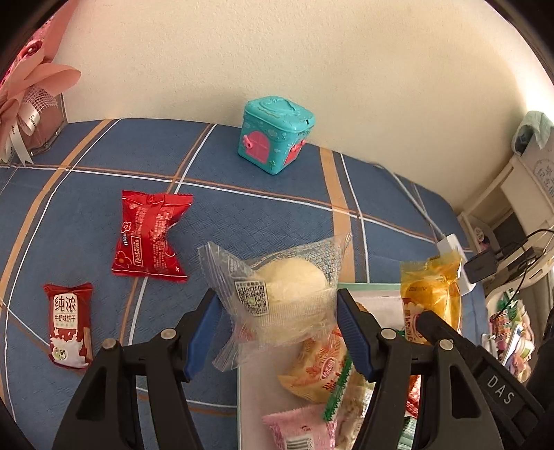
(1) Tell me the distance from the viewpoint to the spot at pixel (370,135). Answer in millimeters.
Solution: 335 millimeters
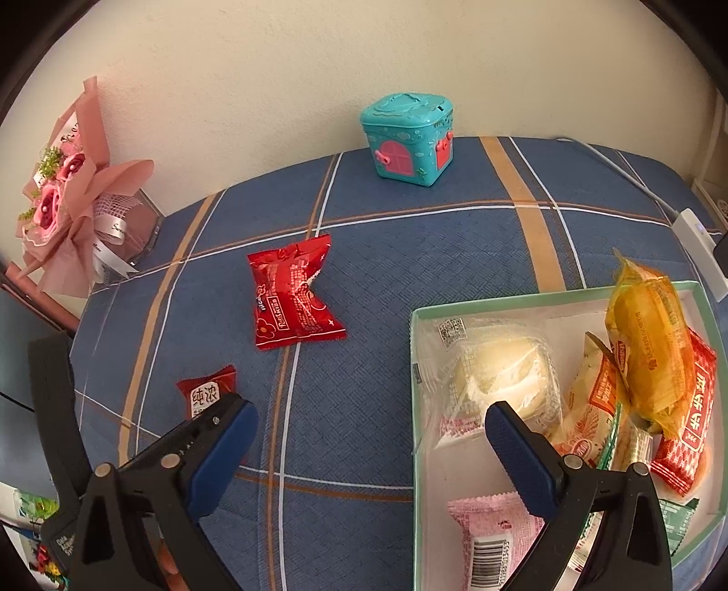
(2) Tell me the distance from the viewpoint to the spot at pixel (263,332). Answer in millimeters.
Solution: 203 millimeters
